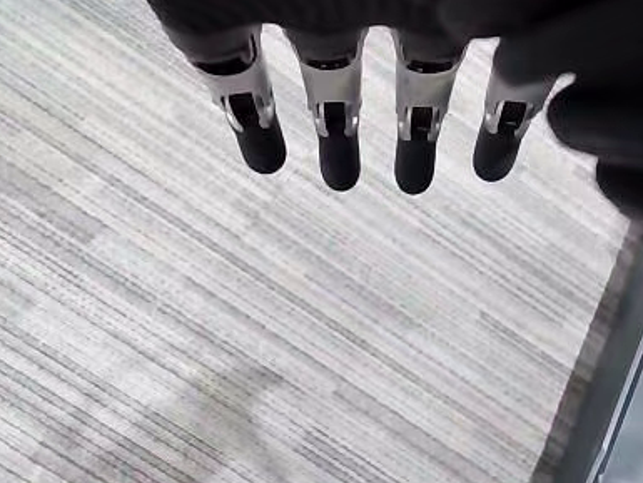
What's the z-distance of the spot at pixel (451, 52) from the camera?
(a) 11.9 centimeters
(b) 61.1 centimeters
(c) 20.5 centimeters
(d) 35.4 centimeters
a
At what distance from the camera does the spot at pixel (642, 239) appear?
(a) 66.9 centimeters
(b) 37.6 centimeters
a
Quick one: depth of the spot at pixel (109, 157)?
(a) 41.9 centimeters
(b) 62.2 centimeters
b
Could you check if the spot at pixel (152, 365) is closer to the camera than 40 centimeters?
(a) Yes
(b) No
b
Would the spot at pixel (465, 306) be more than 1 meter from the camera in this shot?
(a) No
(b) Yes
a
